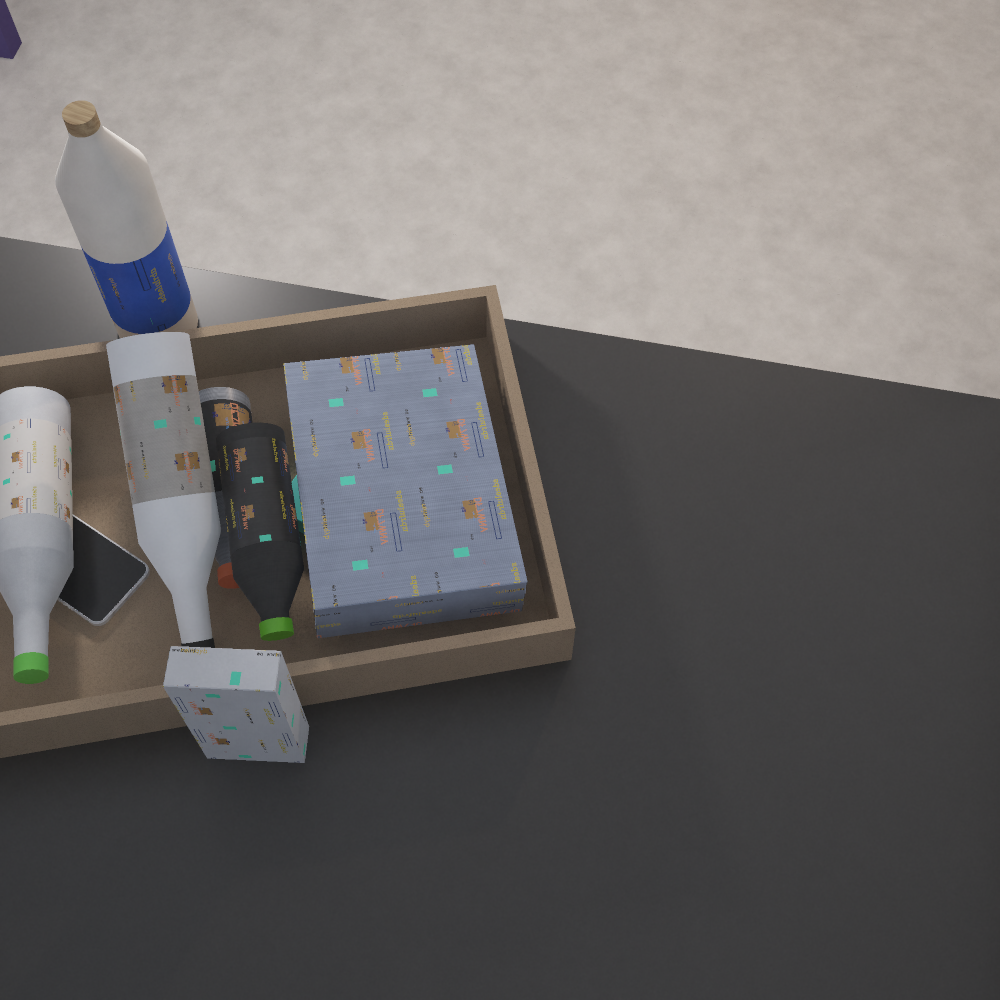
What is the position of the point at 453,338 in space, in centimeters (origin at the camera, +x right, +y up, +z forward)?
(-5.1, 17.6, 141.0)

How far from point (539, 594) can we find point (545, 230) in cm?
149.4

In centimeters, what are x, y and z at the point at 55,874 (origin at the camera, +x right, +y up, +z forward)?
(-39.0, -32.9, 113.5)

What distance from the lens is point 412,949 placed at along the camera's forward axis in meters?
1.105

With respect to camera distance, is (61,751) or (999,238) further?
(999,238)

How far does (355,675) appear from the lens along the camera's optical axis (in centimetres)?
117.2

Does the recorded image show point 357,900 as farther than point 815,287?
No

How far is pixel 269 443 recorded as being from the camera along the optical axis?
1210 millimetres

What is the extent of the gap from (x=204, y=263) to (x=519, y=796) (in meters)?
1.696

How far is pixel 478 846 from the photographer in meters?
1.148

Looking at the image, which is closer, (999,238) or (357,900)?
(357,900)

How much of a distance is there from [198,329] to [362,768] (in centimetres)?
48.5

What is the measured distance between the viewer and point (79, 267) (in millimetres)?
1469

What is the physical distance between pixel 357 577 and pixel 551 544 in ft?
0.604

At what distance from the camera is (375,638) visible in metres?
1.243

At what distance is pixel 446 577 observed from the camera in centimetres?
117.8

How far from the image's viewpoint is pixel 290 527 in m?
1.191

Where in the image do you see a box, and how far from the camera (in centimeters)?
(401, 491), 122.6 centimeters
